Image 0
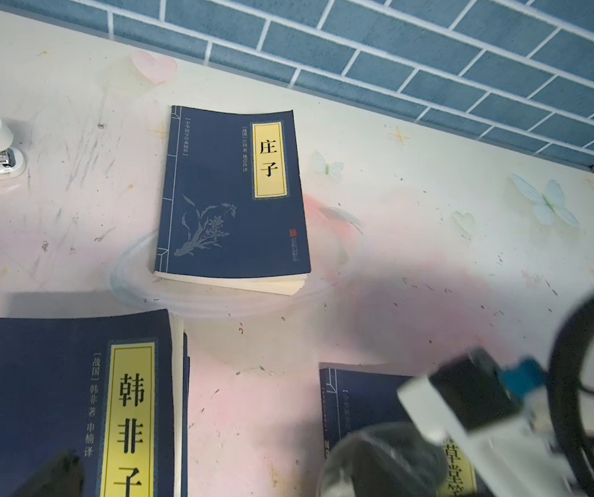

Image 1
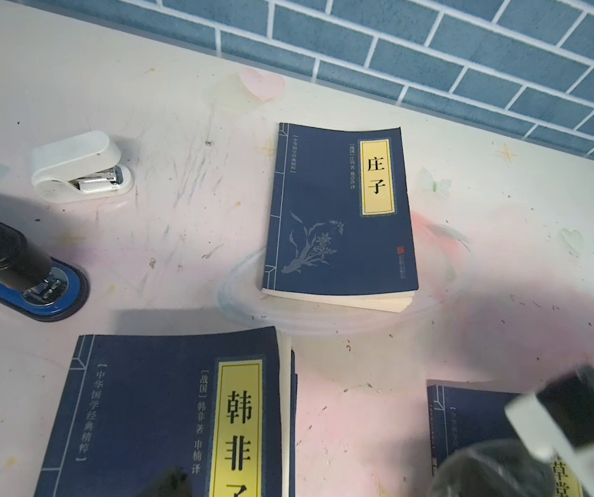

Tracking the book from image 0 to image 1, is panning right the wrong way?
no
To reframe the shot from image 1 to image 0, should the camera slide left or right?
right
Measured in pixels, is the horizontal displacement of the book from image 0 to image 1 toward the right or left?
right
